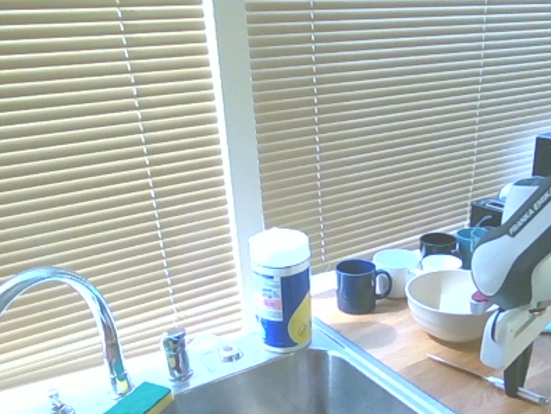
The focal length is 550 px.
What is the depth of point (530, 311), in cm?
79.1
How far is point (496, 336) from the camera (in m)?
0.760
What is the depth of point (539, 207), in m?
0.576
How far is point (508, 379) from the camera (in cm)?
86.5
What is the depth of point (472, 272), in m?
0.689
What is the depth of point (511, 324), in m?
0.756
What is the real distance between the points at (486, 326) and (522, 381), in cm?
17.1
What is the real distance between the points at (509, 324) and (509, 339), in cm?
2.5
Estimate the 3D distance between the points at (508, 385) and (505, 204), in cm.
30.0
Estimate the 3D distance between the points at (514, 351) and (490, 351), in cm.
4.3
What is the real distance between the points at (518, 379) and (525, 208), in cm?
36.0
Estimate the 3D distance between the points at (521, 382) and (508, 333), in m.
0.166
